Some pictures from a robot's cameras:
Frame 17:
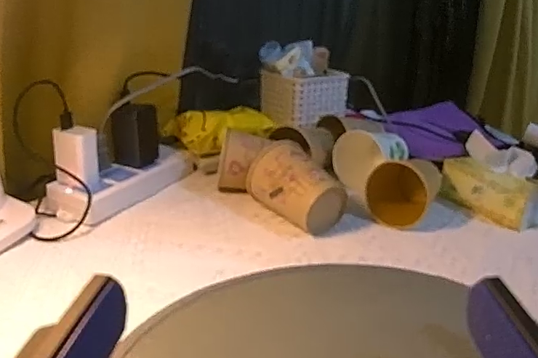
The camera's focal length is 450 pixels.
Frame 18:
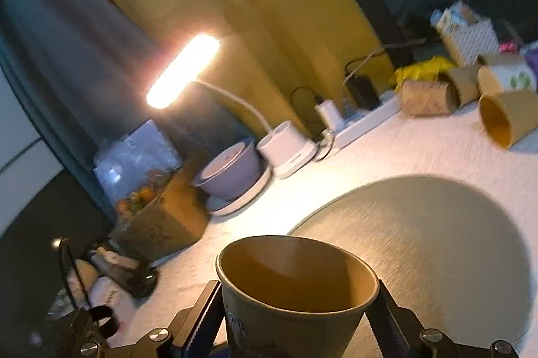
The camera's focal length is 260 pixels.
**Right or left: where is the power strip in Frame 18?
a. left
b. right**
b. right

